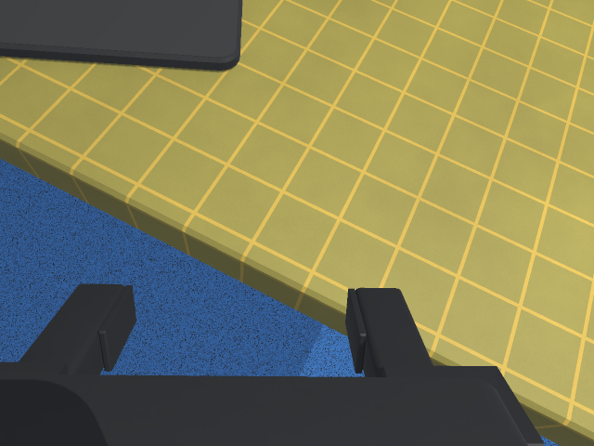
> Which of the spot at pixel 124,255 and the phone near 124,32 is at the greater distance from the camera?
the spot at pixel 124,255
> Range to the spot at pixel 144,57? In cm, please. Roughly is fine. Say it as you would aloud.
twenty-three centimetres
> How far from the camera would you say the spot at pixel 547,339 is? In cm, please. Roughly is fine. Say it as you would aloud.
nineteen centimetres
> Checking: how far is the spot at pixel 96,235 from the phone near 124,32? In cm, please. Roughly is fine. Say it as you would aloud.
ninety-four centimetres
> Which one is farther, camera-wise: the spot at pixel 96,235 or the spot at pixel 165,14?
the spot at pixel 96,235
